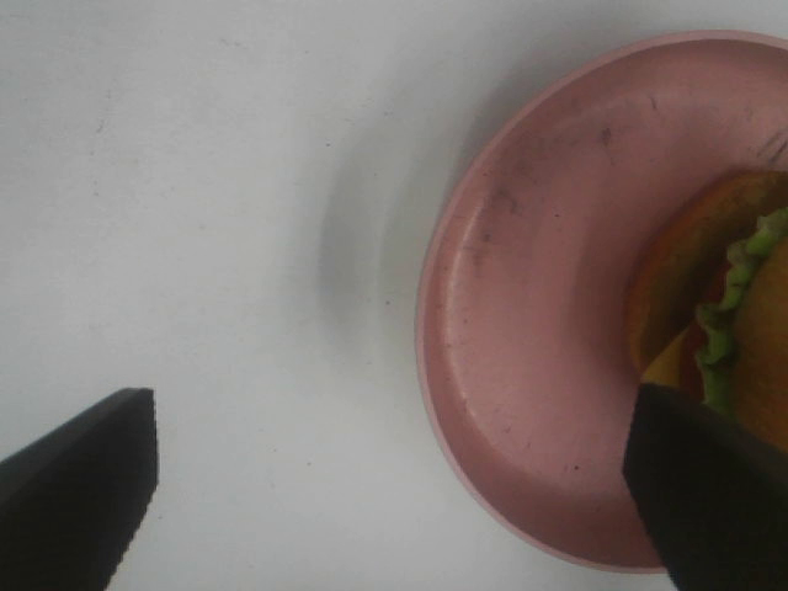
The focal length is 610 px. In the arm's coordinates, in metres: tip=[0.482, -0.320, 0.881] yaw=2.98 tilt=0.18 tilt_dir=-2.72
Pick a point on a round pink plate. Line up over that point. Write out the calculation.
Round pink plate: pixel (530, 334)
Going straight down, the gripper lands at: (338, 267)
Error right in the picture: about 0.077 m
Error up in the picture: about -0.028 m
Picture right, in the arm's axes = (cos(yaw), sin(yaw)) = (cos(2.98), sin(2.98)) = (-0.987, 0.161)
Picture up, in the arm's axes = (-sin(yaw), cos(yaw)) = (-0.161, -0.987)
Move = error right * picture right + error up * picture up = 0.077 * (-0.987, 0.161) + (-0.028) * (-0.161, -0.987) = (-0.071, 0.040) m
New position = tip + move = (0.482, -0.320) + (-0.071, 0.040) = (0.411, -0.280) m
Distance to move = sqrt((-0.071)^2 + 0.040^2) = 0.081 m
Lined up before moving (within 0.02 m)? 0.081 >= 0.02, so no
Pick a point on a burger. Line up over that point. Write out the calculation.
Burger: pixel (739, 309)
Going straight down, the gripper lands at: (338, 267)
Error right in the picture: about 0.115 m
Error up in the picture: about 0.003 m
Picture right, in the arm's axes = (cos(yaw), sin(yaw)) = (cos(2.98), sin(2.98)) = (-0.987, 0.161)
Picture up, in the arm's axes = (-sin(yaw), cos(yaw)) = (-0.161, -0.987)
Move = error right * picture right + error up * picture up = 0.115 * (-0.987, 0.161) + 0.003 * (-0.161, -0.987) = (-0.114, 0.016) m
New position = tip + move = (0.482, -0.320) + (-0.114, 0.016) = (0.368, -0.304) m
Distance to move = sqrt((-0.114)^2 + 0.016^2) = 0.115 m
Lined up before moving (within 0.02 m)? 0.115 >= 0.02, so no
